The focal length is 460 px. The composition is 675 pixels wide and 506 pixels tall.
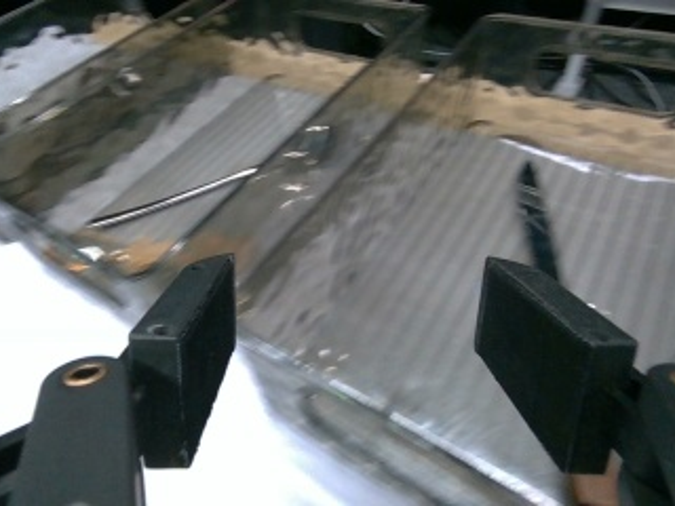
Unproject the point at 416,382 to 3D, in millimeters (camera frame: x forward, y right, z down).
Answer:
(216, 37, 61)

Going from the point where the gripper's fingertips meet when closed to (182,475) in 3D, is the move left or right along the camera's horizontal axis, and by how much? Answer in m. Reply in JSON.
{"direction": "left", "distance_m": 0.071}

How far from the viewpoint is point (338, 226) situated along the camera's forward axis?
22.0 cm

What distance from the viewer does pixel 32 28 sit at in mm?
400

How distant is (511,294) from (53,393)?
7.8 centimetres

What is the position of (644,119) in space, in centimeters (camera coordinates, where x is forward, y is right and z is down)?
(28.0, 18.1, -7.9)

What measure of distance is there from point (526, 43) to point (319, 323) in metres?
0.213

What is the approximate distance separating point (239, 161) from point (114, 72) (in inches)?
4.33

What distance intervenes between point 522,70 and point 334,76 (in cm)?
14.5

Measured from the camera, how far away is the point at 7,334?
9.98 inches

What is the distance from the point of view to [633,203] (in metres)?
0.275

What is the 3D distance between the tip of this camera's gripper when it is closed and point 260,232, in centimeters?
12.3

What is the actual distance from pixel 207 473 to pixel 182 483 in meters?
0.012

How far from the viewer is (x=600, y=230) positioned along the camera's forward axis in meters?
0.264

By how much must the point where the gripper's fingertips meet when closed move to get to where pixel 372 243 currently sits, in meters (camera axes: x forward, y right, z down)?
(0.156, 0.017, -0.012)

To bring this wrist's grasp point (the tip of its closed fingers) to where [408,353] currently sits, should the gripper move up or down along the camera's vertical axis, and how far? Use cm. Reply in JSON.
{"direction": "down", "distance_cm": 4.2}

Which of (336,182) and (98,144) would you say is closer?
(336,182)

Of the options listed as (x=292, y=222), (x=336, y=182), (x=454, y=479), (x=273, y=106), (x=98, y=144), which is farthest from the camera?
(x=273, y=106)

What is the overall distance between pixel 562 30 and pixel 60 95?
0.317 meters

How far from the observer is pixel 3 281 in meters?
0.282

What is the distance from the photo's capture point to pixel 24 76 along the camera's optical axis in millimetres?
406

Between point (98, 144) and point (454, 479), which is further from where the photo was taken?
point (98, 144)

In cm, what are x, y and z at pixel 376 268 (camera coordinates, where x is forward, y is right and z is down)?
(26.1, 2.2, 0.9)

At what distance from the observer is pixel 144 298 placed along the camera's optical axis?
0.611 ft

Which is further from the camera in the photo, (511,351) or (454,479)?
(454,479)

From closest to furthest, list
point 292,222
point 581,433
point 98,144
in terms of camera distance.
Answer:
1. point 581,433
2. point 292,222
3. point 98,144

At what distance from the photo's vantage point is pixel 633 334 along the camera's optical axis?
0.221 m
